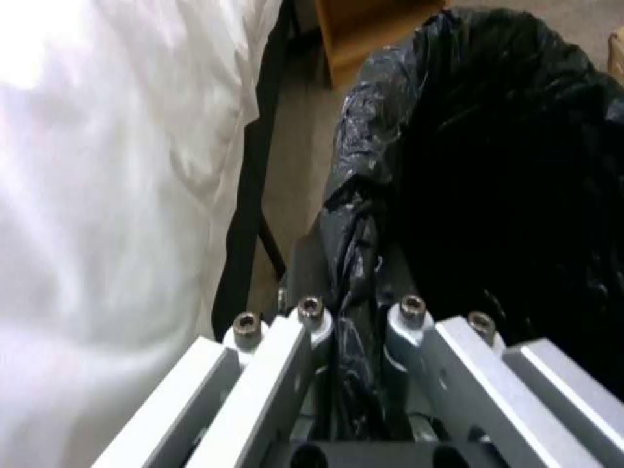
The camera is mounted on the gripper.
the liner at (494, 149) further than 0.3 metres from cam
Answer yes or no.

no

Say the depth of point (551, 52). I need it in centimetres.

15.7 centimetres

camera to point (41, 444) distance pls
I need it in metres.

0.120 metres

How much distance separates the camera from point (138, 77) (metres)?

0.212 metres

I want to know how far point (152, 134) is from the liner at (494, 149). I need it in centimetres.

21.6 centimetres

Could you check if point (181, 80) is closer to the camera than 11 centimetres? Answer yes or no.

no

